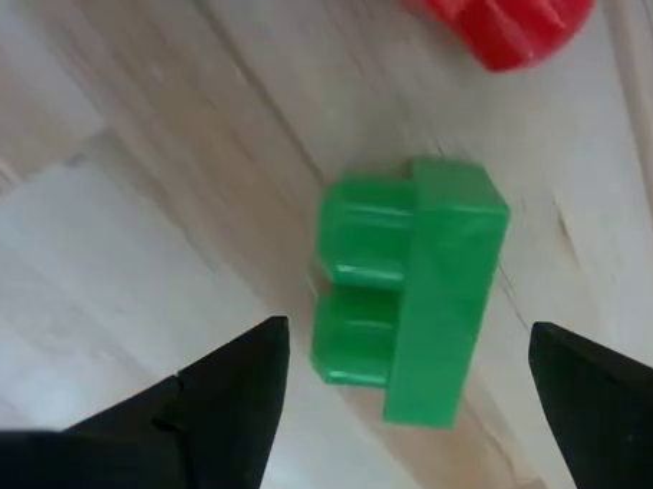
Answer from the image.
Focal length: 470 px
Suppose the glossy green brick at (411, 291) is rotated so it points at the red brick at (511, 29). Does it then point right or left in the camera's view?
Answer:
right
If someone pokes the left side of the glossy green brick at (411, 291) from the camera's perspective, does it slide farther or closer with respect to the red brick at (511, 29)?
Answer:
closer
